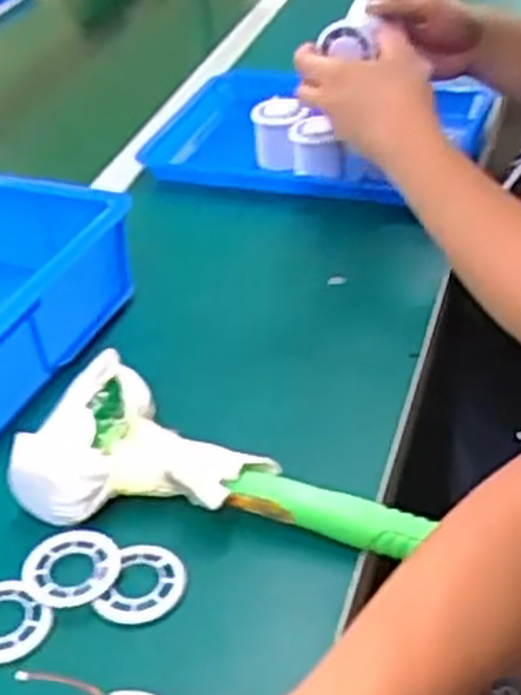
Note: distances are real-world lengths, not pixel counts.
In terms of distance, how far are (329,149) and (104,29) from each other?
6.149ft

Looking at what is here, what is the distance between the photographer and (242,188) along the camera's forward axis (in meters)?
1.006

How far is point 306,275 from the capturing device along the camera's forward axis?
0.831m

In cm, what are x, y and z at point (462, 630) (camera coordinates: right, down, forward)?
(8.9, 12.5, 40.4)

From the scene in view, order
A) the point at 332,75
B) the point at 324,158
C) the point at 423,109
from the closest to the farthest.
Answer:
the point at 423,109 < the point at 332,75 < the point at 324,158

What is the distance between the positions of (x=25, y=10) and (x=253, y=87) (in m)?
1.160

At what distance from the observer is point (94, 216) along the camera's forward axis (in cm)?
78.8

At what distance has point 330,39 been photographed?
897mm

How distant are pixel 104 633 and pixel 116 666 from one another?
2.1cm

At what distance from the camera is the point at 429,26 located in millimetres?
983

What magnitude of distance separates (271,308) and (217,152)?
9.83 inches

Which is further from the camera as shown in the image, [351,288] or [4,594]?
[351,288]

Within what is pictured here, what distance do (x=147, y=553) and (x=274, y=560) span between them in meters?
0.080

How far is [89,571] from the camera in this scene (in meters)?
0.566

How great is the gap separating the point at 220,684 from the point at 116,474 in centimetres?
14.7

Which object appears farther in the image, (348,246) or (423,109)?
(348,246)

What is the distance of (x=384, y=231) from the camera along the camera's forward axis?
0.896 metres

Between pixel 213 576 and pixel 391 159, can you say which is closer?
pixel 213 576

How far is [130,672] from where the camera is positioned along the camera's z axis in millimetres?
529

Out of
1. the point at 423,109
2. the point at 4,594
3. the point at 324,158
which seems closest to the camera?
the point at 4,594

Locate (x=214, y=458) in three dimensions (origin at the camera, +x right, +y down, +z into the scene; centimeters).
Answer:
(-3.0, 7.2, 59.2)

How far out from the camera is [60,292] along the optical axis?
31.26 inches

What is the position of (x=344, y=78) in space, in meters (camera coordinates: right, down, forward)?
(0.072, -0.233, 0.826)
